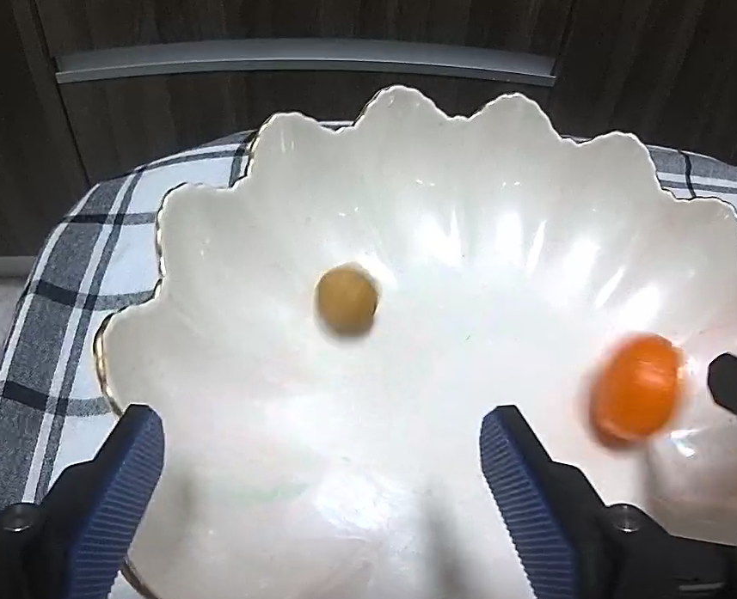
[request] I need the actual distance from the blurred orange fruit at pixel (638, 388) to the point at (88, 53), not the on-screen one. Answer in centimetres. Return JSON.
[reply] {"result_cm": 59.5}
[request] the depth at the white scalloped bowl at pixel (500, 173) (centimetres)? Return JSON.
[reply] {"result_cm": 25.4}
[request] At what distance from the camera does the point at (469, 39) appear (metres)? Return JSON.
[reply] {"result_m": 0.517}
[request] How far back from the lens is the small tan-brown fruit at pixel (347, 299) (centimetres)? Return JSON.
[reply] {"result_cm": 22.0}
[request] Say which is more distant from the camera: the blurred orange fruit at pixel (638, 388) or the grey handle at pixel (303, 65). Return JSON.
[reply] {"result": "grey handle"}
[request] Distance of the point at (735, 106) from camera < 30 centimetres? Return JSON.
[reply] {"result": false}
